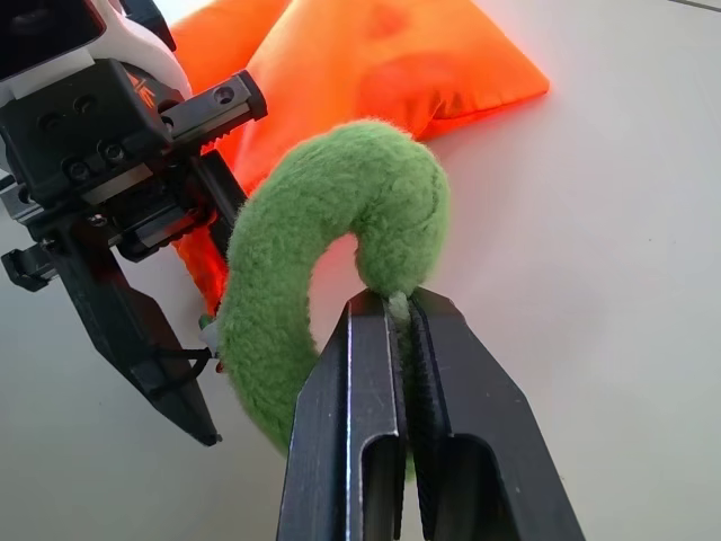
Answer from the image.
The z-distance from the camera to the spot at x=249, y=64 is 19.8 cm.
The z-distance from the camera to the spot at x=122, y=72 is 11.6 cm.
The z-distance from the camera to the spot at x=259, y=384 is 8.9 cm.
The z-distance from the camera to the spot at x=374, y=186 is 8.7 cm.
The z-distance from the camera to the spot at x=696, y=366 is 13.5 cm.
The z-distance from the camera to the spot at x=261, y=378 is 8.9 cm.
